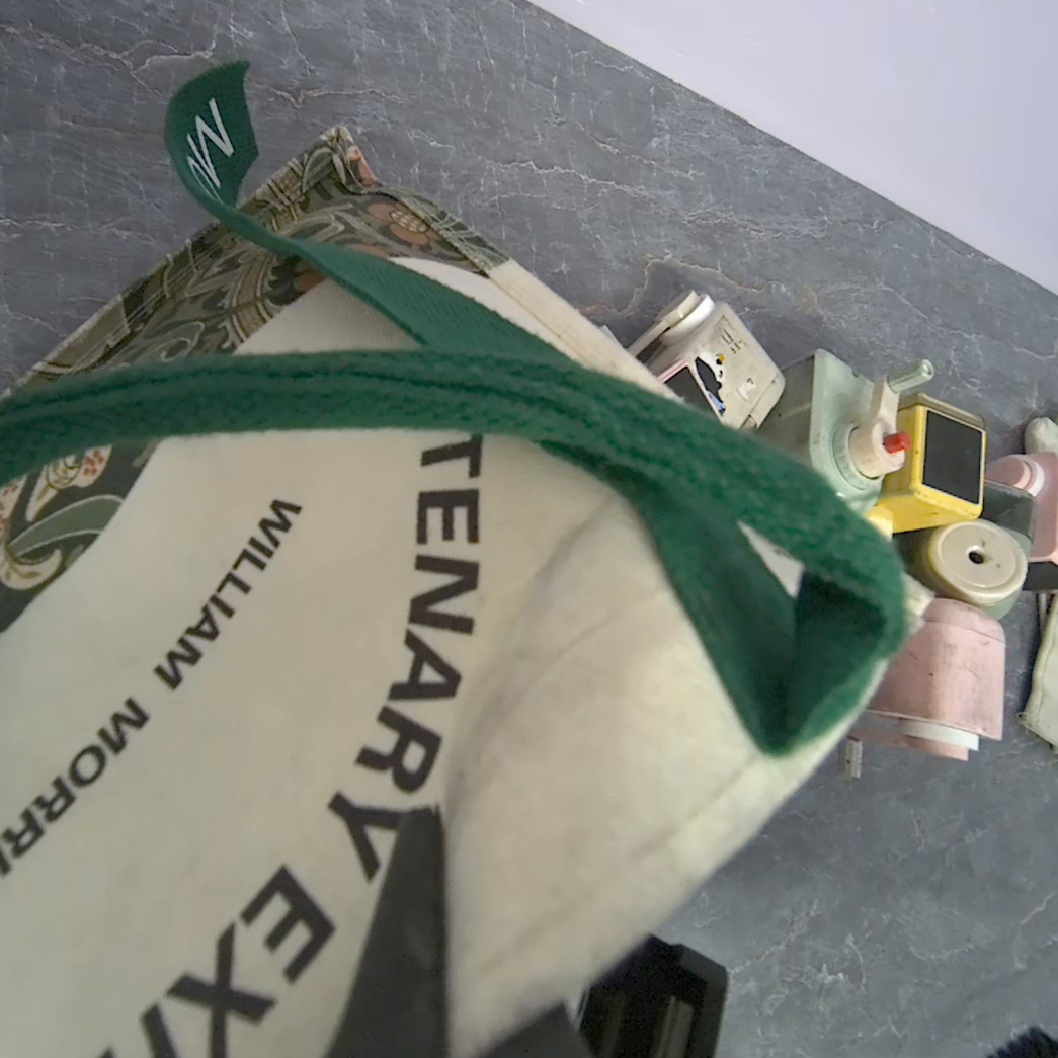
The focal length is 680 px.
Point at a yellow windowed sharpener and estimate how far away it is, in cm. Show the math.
Position in the image: (930, 492)
Endpoints: (921, 529), (954, 408)
Size in the image = √((954 - 921)² + (529 - 408)²) = 125 px
Real size ≈ 6.6 cm
Depth = focal length · real size / size in the image = 680 · 6.6 / 125 = 35.9 cm
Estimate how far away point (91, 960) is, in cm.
10.7
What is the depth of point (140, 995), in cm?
9.8
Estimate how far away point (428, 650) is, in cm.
10.4
